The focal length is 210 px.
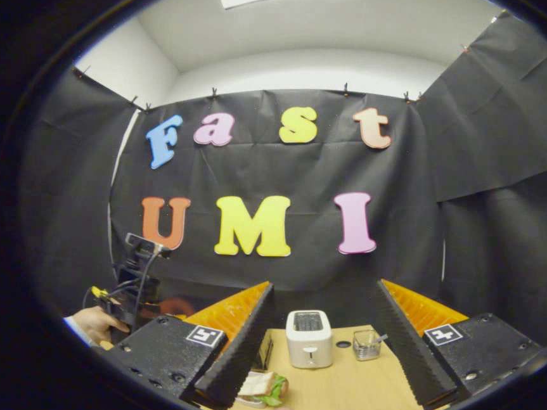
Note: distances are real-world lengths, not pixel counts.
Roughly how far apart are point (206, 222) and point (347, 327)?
32.90 inches

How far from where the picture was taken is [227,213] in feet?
3.077

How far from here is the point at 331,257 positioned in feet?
2.719

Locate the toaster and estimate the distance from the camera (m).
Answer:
[308,346], 0.413 m

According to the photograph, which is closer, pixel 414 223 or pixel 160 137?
pixel 414 223

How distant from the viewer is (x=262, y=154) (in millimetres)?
970

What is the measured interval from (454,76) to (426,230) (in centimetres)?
87.9

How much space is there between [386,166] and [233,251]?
83.7 cm

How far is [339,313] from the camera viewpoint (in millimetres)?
766

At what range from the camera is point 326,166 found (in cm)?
90.4

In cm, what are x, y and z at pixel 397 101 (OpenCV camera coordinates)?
(69.7, -71.5, 90.1)

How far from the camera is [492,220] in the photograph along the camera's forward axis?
0.386 m

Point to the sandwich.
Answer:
[263, 388]

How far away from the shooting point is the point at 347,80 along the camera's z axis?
1029 mm

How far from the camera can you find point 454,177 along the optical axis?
60.3 cm

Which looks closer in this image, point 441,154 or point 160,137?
point 441,154

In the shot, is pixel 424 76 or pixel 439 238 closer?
pixel 439 238

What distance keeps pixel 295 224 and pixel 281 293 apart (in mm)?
359

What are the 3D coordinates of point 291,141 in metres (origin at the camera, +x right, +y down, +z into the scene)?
(0.077, -0.352, 0.959)
